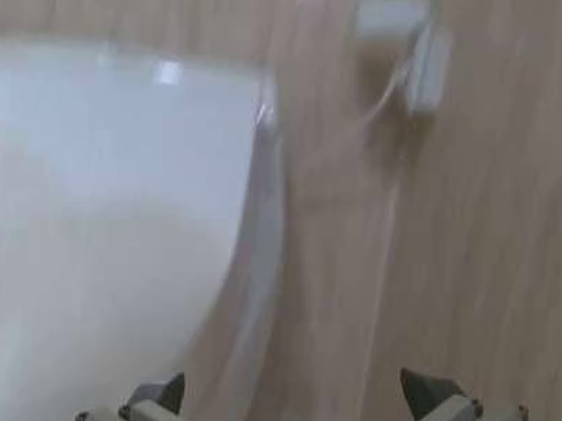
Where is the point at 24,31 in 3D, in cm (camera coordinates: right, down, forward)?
(-44.4, -23.2, 78.3)

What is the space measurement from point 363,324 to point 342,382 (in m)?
0.100

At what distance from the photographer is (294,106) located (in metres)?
0.812

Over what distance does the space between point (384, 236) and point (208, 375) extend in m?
0.515

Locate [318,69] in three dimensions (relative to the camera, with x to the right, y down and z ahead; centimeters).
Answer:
(6.6, -18.6, 80.2)

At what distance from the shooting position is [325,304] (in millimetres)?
855

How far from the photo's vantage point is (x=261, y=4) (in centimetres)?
78.4

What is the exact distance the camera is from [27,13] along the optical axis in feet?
2.538

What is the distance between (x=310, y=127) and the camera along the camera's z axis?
0.815m

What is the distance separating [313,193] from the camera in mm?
828

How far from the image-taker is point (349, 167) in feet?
2.678

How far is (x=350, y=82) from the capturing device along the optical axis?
80.3cm

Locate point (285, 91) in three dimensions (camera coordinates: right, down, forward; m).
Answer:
(0.007, -0.160, 0.817)

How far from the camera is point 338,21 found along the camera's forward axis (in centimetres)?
79.0
